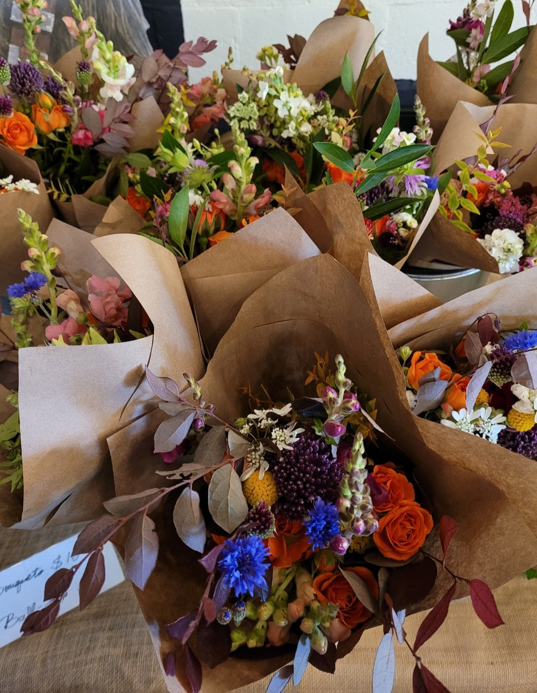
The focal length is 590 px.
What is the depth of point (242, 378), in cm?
53.2
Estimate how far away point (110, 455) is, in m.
0.478
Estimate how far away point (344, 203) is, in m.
0.495
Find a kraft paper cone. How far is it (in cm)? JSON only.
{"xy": [98, 384], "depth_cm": 45.3}
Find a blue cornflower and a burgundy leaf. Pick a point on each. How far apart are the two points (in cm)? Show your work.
Blue cornflower: pixel (244, 564), depth ≈ 40.5 cm
Burgundy leaf: pixel (141, 550), depth ≈ 41.3 cm
Gap across the image ≈ 7.3 cm
Depth gap = 41.3 - 40.5 = 0.8 cm
Distance = √(gap across the image² + depth gap²) = √(7.3² + 0.8²) = 7.3 cm
